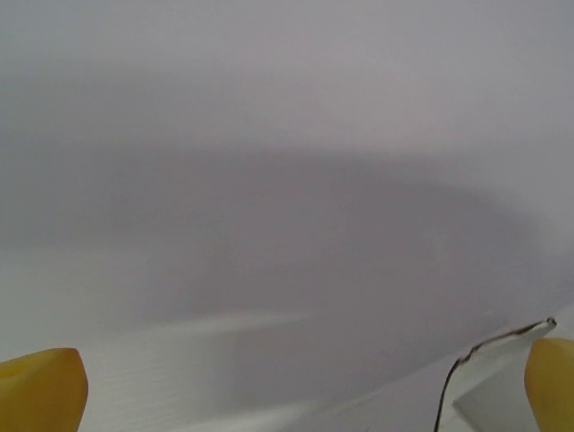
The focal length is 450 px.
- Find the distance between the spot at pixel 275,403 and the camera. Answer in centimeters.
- That's 24.6cm.
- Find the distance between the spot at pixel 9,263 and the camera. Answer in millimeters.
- I'd say 218mm.
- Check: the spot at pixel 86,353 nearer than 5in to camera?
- no
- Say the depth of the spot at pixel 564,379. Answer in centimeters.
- Depth: 8.1cm.
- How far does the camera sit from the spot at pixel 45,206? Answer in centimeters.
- Depth: 23.1cm.
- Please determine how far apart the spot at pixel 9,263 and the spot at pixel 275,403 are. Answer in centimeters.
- About 15.5cm apart.
